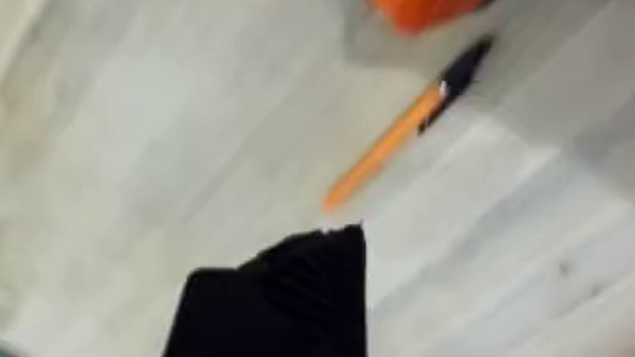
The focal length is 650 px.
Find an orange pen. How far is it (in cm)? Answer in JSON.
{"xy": [458, 74], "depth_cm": 34.6}
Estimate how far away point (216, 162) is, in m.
0.408
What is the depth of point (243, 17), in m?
0.355
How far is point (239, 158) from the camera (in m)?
0.403
